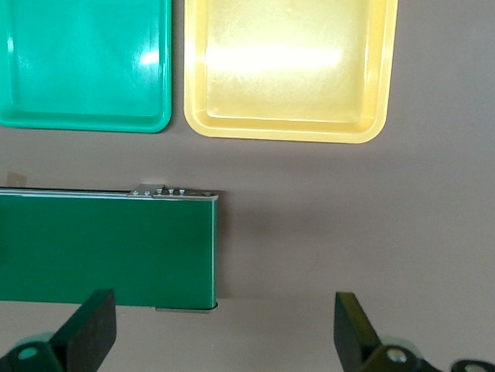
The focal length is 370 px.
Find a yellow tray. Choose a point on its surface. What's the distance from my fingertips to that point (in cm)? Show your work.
Where the fingertips would meet: at (228, 301), depth ≈ 16.4 cm
Yellow tray: at (290, 14), depth ≈ 49.1 cm
Forward = object depth - fingertip depth = 49.1 - 16.4 = 32.7 cm
Right of the fingertips ≈ 6.0 cm
Down from the fingertips ≈ -25.9 cm
Distance = √(forward² + right² + down²) = √(32.7² + 6.0² + (-25.9)²) = 42.1 cm
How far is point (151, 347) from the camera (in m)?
0.589
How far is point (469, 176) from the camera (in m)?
0.523
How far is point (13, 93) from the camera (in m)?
0.523
